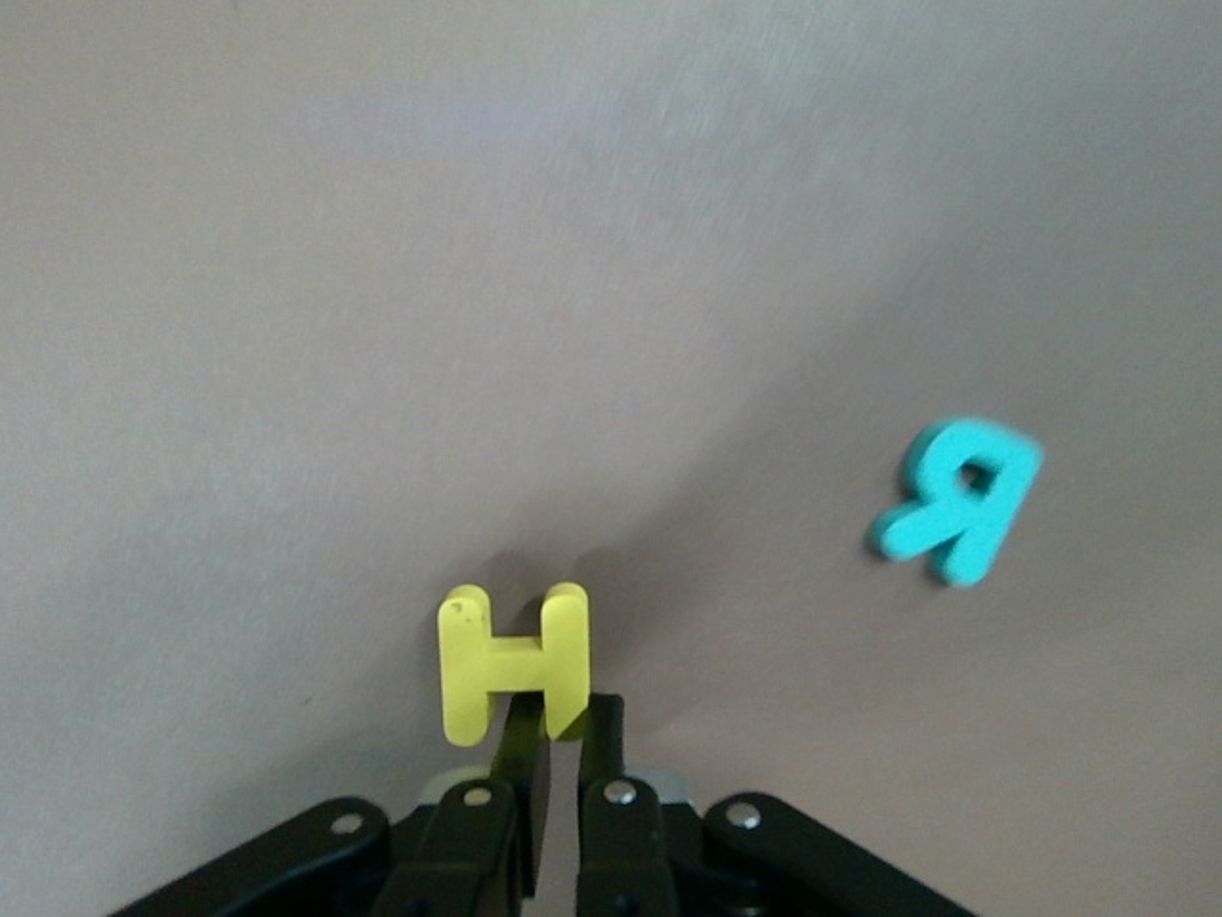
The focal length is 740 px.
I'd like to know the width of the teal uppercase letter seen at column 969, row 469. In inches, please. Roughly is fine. Just about 1 in.
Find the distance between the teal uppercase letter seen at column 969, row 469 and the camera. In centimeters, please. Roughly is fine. The depth is 17 cm.
